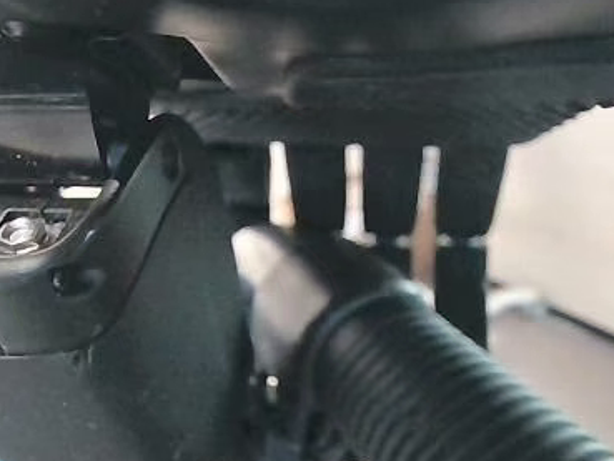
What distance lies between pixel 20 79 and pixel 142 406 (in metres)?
0.04

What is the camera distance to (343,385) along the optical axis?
82 millimetres

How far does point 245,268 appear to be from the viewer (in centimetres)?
10.6

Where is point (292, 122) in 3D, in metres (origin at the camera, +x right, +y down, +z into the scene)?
(-0.002, -0.019, 0.093)

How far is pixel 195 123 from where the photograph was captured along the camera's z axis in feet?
0.31

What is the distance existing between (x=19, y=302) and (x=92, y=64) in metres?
0.03

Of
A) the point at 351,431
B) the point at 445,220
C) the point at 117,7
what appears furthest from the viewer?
the point at 445,220

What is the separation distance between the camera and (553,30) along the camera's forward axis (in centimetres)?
5.9

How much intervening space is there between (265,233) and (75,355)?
58 millimetres

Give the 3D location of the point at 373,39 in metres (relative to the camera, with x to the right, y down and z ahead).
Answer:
(0.008, -0.021, 0.060)

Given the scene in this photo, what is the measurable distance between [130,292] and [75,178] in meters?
0.01

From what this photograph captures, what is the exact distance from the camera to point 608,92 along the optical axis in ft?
0.22

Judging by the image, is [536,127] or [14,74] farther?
[536,127]

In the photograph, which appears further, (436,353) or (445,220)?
(445,220)

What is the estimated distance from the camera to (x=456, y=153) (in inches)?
4.83

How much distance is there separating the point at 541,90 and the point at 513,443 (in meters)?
0.04

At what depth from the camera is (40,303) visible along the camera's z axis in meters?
0.06

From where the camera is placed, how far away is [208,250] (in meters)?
0.08

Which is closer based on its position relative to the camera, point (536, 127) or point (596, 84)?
point (596, 84)

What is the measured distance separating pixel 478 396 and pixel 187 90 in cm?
6.4

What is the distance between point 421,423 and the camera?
69mm

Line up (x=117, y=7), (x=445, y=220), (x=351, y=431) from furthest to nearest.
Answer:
(x=445, y=220)
(x=351, y=431)
(x=117, y=7)

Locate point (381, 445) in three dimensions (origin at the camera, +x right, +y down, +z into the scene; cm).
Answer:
(1.1, 3.3, 7.2)
